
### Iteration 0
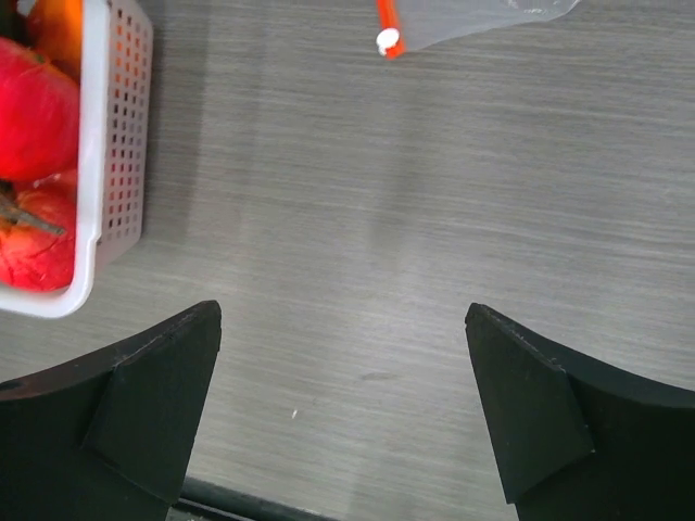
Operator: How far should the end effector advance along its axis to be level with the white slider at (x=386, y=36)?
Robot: Approximately 224 mm.

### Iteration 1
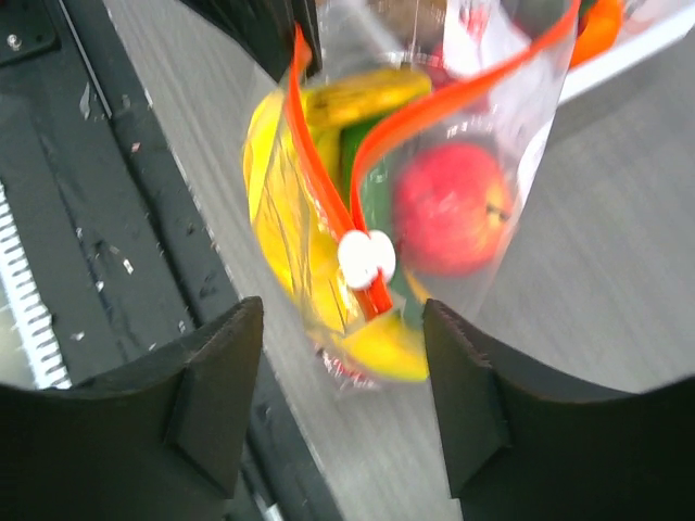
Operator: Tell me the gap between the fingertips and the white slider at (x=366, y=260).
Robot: Approximately 40 mm.

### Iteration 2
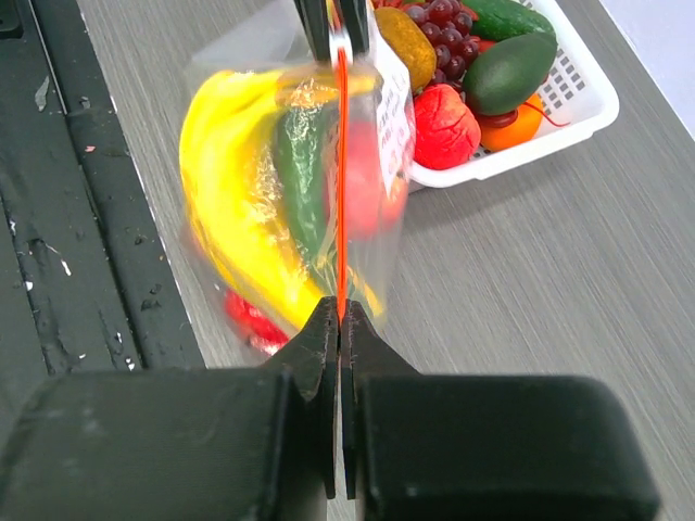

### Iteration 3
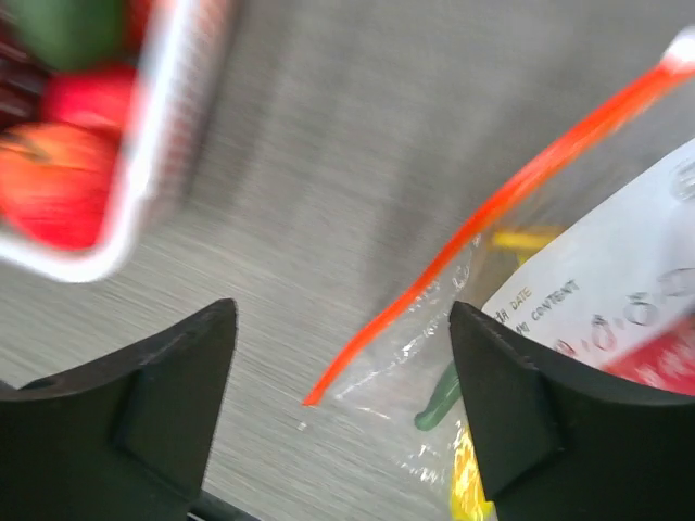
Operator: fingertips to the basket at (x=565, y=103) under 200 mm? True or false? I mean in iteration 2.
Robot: False.
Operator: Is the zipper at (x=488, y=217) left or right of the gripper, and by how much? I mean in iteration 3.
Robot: Right by 72 mm.
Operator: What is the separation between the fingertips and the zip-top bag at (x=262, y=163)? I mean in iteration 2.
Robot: Approximately 91 mm.
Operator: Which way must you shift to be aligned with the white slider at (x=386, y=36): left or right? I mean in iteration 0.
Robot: Right.
